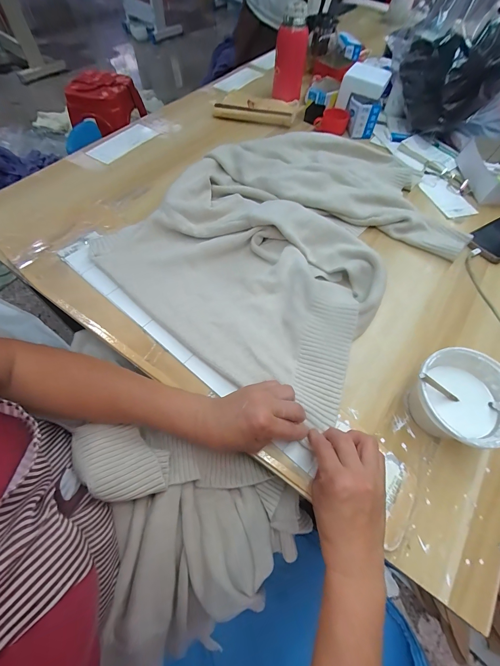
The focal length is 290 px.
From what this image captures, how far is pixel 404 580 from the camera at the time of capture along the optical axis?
874 mm

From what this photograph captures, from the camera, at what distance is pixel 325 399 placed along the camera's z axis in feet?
1.257

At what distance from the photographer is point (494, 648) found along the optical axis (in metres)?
0.795

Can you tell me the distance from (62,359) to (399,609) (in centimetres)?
116.4

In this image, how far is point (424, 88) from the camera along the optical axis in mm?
645

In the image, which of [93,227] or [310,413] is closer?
[310,413]

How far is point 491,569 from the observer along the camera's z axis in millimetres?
309

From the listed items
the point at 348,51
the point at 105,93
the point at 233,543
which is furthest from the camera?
the point at 105,93

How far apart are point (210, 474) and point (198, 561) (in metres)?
0.096

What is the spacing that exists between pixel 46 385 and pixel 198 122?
750 mm

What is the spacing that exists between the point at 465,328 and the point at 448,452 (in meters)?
0.212

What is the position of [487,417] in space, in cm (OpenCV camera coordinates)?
(28.2, 10.0, 34.0)

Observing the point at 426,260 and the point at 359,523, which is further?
the point at 426,260

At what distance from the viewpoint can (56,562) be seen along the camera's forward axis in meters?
0.214

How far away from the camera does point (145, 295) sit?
457 millimetres

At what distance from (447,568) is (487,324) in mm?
355

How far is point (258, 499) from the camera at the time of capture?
1.260 feet

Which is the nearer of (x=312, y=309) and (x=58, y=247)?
(x=312, y=309)

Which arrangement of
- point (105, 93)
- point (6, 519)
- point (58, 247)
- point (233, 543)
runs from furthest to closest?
point (105, 93)
point (58, 247)
point (233, 543)
point (6, 519)

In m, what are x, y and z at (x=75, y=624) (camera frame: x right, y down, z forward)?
(-0.123, 0.206, 0.202)

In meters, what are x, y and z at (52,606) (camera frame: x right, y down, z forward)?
(-0.135, 0.187, 0.196)

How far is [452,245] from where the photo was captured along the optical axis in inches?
20.75

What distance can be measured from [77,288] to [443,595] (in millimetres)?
617
